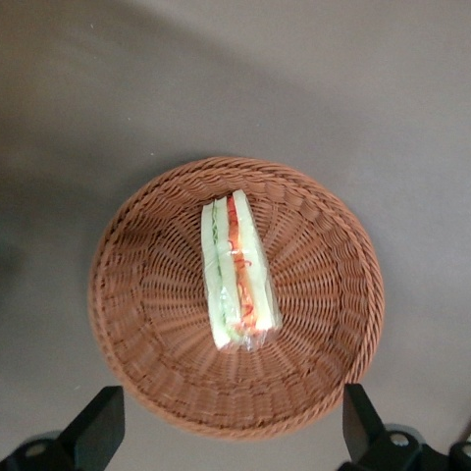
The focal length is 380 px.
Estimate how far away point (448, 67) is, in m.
0.391
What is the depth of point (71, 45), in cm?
38.4
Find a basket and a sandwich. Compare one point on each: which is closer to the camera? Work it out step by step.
Basket: at (139, 325), depth: about 41.4 cm
Sandwich: at (237, 276), depth: about 31.8 cm
Depths: 31.8 < 41.4
Closer: sandwich
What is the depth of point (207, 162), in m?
0.351
